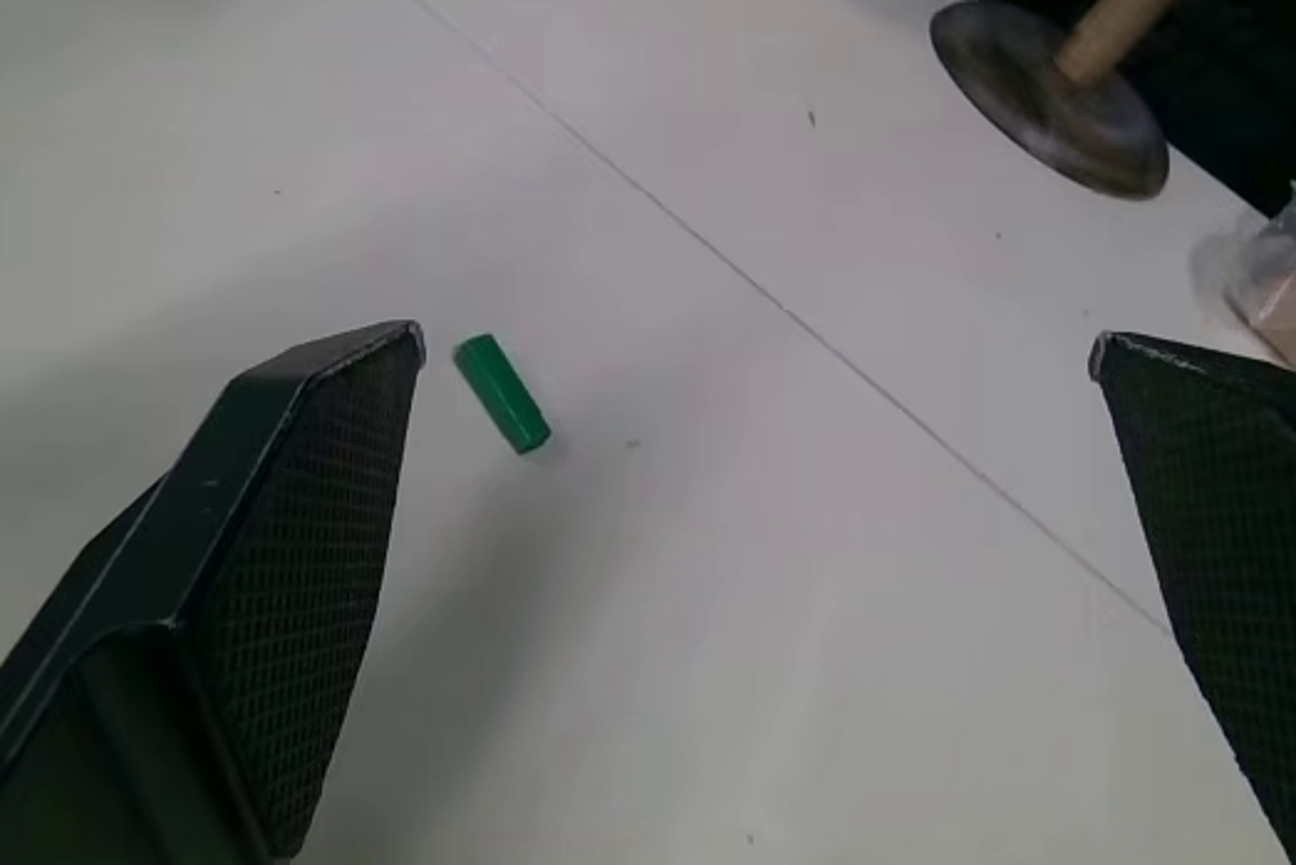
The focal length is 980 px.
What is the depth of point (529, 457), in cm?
25.8
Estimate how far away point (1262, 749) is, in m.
0.075
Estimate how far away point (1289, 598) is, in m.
0.072
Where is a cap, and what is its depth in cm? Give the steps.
Position in the image: (504, 392)
Edge pixels: (466, 338), (539, 447)
Apparent span = sqrt((539 - 466)^2 + (447 - 338)^2) = 131 px
True span: about 3.5 cm
Distance = focal length * true span / apparent span = 980 * 3.5 / 131 = 26.2 cm
